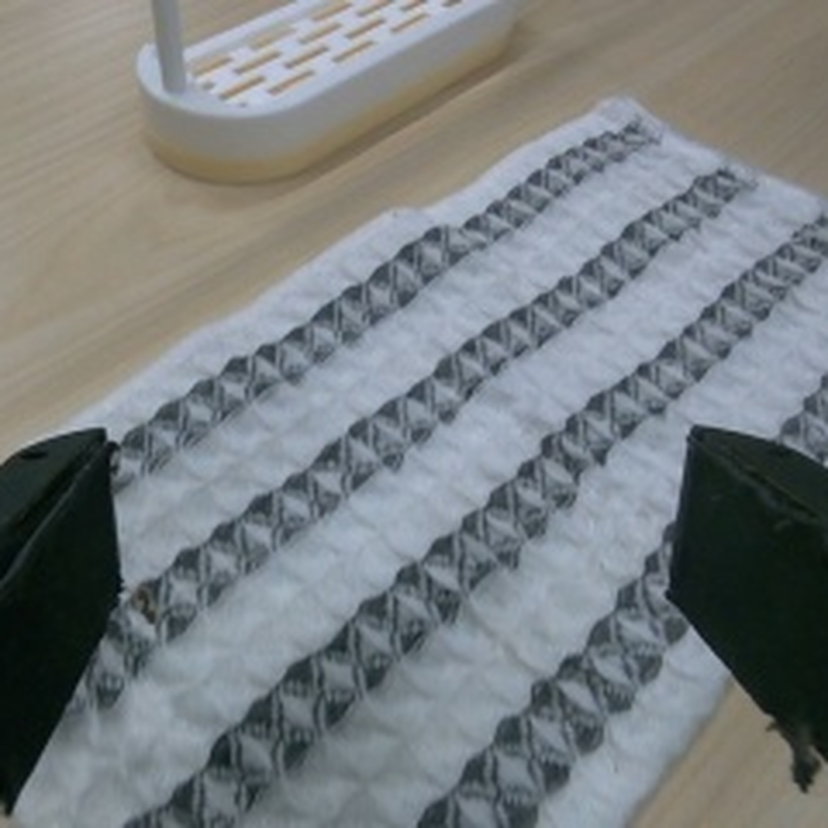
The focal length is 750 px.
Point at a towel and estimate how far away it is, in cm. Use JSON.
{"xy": [505, 377], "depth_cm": 19.4}
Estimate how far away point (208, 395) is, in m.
0.187
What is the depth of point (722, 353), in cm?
20.2
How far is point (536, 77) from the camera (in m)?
0.288
